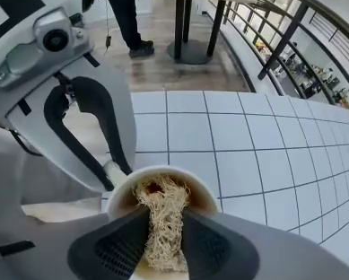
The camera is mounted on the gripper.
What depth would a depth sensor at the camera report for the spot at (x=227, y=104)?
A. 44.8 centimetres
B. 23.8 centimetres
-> B. 23.8 centimetres
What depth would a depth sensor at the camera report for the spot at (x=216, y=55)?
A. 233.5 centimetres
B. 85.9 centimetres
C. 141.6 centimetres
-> C. 141.6 centimetres
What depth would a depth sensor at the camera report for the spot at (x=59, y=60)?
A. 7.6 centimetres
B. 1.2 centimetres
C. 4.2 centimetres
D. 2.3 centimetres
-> A. 7.6 centimetres
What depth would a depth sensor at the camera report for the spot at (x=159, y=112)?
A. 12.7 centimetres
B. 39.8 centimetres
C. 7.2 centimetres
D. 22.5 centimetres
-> D. 22.5 centimetres
